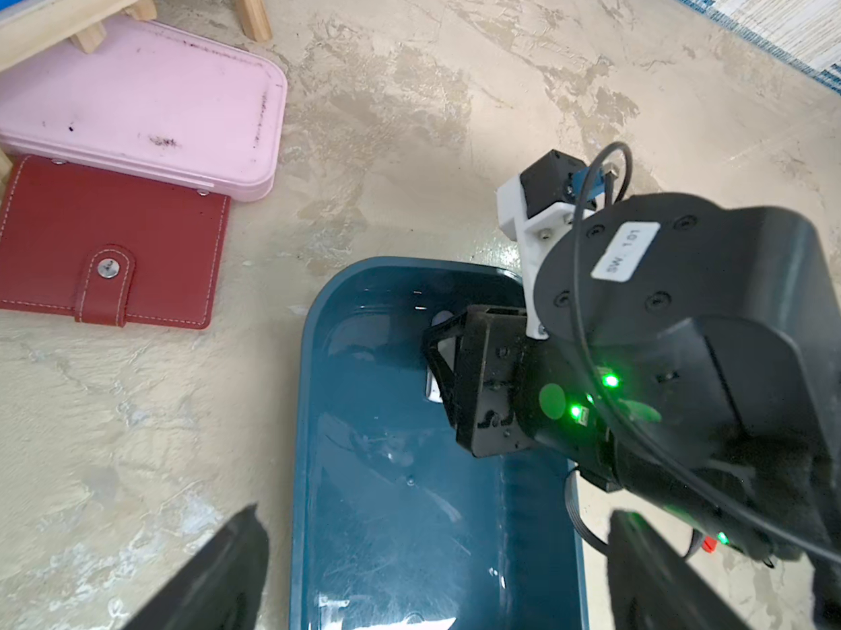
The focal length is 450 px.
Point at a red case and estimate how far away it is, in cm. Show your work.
Location: (79, 217)
Edges: (91, 322), (117, 173)
Span in pixels = √((117 − 91)² + (322 − 173)²) = 151 px
True span ≈ 7.9 cm
Depth = focal length × true span / span in pixels = 450 × 7.9 / 151 = 23.5 cm
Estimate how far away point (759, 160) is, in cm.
57.4
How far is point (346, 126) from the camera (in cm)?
34.1
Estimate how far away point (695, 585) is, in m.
0.07
